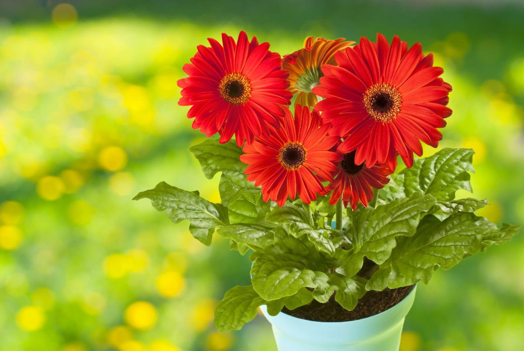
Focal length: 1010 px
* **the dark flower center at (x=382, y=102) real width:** 2.8 centimetres
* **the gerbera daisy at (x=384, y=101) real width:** 9.6 centimetres
